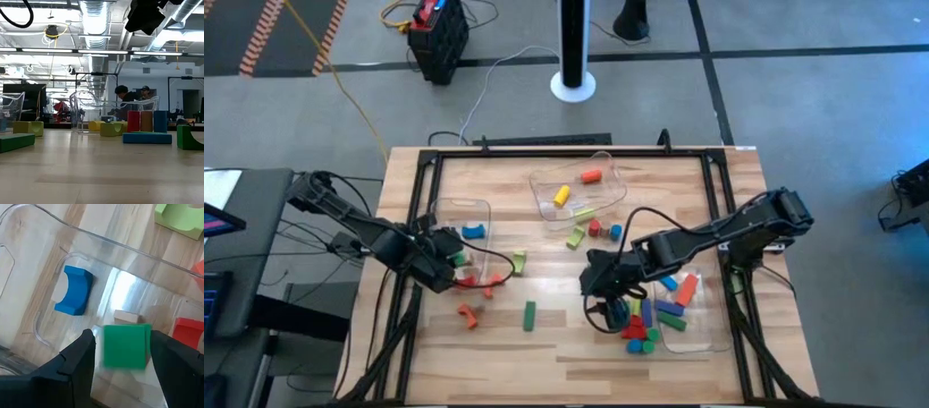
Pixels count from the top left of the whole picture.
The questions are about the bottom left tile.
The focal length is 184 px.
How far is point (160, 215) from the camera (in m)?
0.22
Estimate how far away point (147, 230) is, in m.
0.25
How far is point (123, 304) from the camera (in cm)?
25.2
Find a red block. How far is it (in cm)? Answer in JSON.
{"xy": [189, 331], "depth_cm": 20.3}
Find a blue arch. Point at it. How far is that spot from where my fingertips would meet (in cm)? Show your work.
Where the fingertips would meet: at (122, 339), depth ≈ 11.0 cm
Blue arch: at (73, 289), depth ≈ 24.8 cm
Forward = object depth - fingertip depth = 24.8 - 11.0 = 13.8 cm
Right of the fingertips ≈ -5.3 cm
Down from the fingertips ≈ -4.4 cm
Total distance = √(forward² + right² + down²) = √(13.8² + (-5.3)² + (-4.4)²) = 15.4 cm
